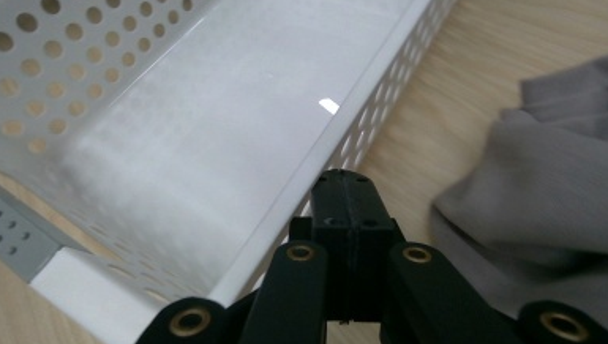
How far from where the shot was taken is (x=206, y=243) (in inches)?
6.36

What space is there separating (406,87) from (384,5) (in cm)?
7.3

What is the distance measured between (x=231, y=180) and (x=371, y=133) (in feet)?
0.24

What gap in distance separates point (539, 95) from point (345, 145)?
13.6cm

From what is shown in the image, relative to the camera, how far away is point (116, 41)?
0.670 ft

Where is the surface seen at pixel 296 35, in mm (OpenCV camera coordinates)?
(-5, -89, 223)

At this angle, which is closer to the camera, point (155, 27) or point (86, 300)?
point (86, 300)

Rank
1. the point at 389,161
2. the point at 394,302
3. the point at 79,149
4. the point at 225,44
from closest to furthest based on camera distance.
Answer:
the point at 394,302
the point at 389,161
the point at 79,149
the point at 225,44

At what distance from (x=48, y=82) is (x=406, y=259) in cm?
20.9

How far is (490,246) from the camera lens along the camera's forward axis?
143mm

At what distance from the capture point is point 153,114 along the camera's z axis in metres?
0.21

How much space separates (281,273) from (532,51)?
0.21 meters

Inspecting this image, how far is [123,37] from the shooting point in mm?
206

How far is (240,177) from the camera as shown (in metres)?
0.18

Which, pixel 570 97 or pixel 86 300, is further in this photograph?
pixel 570 97

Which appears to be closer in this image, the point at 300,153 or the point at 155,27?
the point at 300,153

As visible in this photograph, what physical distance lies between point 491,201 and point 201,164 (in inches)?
5.56

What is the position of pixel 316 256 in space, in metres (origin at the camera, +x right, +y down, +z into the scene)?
(0.002, 0.016, 0.065)

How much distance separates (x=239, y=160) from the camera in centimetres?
18.2

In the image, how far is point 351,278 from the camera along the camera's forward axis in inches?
2.83

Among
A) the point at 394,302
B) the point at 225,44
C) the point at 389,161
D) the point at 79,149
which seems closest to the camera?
the point at 394,302

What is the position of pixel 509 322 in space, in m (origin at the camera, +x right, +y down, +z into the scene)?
(0.033, 0.024, 0.054)

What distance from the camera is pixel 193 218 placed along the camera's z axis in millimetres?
169
